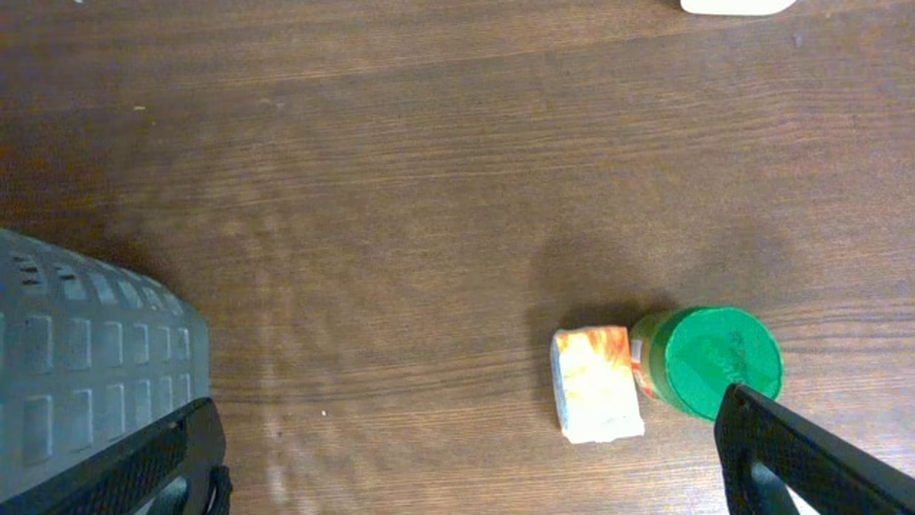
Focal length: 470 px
How far does the hand need to go straight ahead to be even with the grey basket at x=103, y=338? (in millimeters) Roughly 126 millimetres.
In this wrist-cam shot, is the grey basket at x=103, y=338 on the left or the right side of the fingers? Left.
